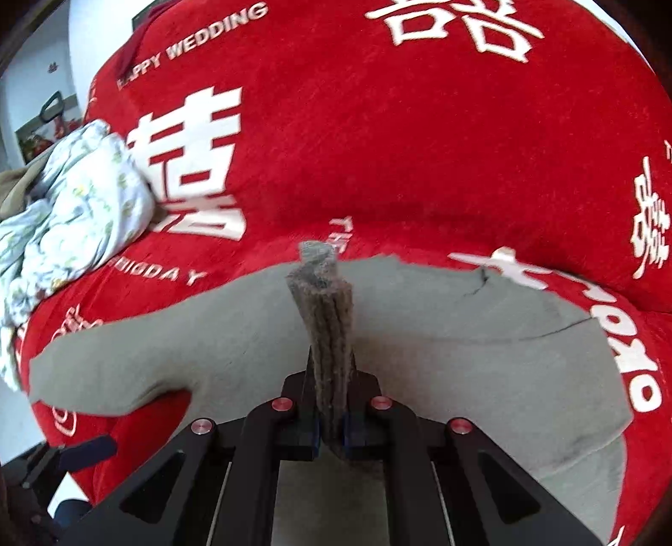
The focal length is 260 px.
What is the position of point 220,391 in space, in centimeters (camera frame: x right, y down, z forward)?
(-9.2, 9.4, 17.9)

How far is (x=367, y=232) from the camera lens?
38.7 centimetres

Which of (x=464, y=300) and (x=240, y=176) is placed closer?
(x=464, y=300)

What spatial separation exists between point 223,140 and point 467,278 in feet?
1.410

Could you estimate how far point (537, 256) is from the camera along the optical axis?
1.001 ft

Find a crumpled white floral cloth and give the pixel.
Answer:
[68,218]

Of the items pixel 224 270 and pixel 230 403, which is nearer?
pixel 230 403

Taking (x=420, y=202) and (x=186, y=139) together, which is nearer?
(x=420, y=202)

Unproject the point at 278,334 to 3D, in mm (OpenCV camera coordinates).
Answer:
(-53, 57, 233)

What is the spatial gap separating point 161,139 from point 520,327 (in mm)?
665

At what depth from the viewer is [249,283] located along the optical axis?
0.295 metres

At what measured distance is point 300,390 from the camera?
8.3 centimetres

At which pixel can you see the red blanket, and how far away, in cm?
(420, 146), 27.8 cm

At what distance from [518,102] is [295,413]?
1.249 feet

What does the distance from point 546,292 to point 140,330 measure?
50.9cm

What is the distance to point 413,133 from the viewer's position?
275 mm

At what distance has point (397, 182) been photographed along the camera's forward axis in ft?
1.007

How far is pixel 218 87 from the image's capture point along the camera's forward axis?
0.340 meters

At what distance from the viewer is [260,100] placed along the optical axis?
13.38 inches
